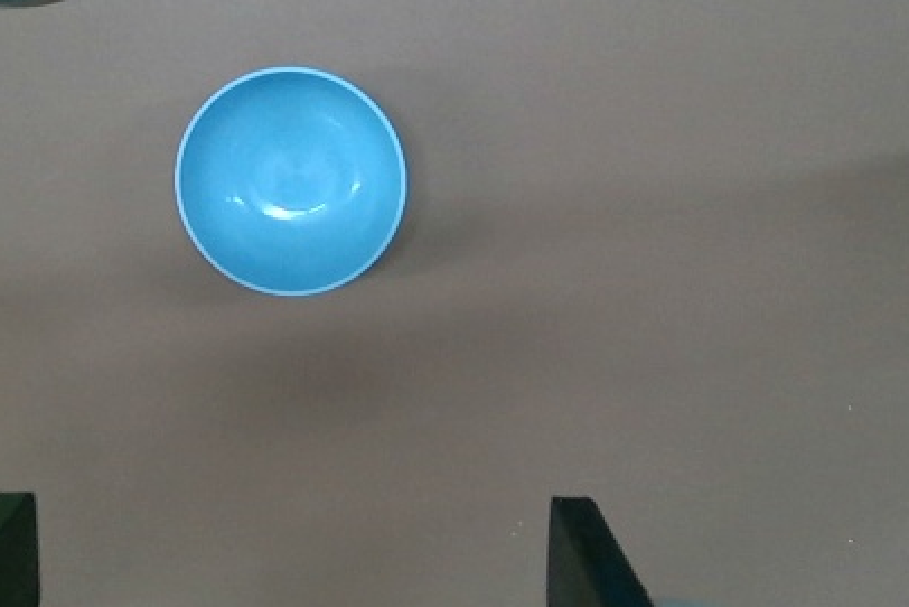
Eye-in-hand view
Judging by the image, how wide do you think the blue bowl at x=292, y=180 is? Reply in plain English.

The blue bowl at x=292, y=180 is approximately 13.8 cm in width.

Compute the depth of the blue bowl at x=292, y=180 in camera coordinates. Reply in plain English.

Along the camera's viewing axis, the blue bowl at x=292, y=180 is 55.2 cm out.

